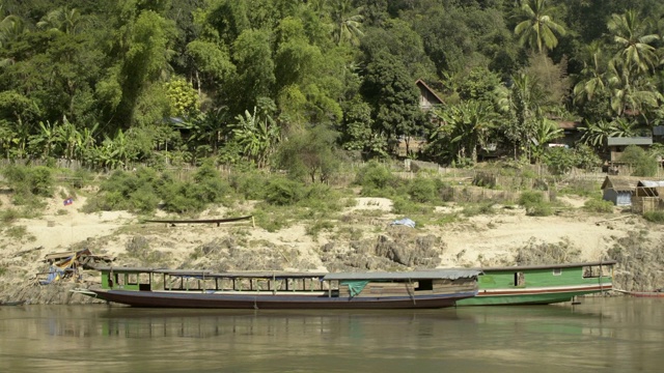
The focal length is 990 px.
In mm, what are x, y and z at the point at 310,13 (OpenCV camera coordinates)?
(-1264, -10266, 58594)

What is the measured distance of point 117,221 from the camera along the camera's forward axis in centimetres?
4116

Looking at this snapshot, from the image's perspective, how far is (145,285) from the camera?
110 feet

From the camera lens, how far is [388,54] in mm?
64750

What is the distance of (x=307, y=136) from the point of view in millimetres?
50094

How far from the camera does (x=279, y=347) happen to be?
2670 cm

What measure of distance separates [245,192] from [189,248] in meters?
8.53

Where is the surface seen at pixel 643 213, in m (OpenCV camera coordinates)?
(12.89, 1.14, 40.75)

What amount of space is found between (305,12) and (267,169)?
11.2 m

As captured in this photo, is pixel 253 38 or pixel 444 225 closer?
pixel 444 225

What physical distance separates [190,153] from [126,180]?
12655mm

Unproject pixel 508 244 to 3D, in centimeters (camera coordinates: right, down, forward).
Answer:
(675, 220, 3762)

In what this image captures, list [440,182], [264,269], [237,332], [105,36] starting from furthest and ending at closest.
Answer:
1. [105,36]
2. [440,182]
3. [264,269]
4. [237,332]

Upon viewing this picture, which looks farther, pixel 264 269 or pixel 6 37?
pixel 6 37

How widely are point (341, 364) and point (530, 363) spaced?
4689mm

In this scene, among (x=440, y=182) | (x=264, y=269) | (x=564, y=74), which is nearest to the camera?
(x=264, y=269)

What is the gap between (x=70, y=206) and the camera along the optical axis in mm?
43375

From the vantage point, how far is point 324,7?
72.4 metres

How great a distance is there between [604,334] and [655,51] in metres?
45.9

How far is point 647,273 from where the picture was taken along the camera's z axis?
117ft

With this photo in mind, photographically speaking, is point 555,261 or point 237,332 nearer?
point 237,332

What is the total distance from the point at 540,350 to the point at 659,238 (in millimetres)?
14290

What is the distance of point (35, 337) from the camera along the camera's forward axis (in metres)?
28.6
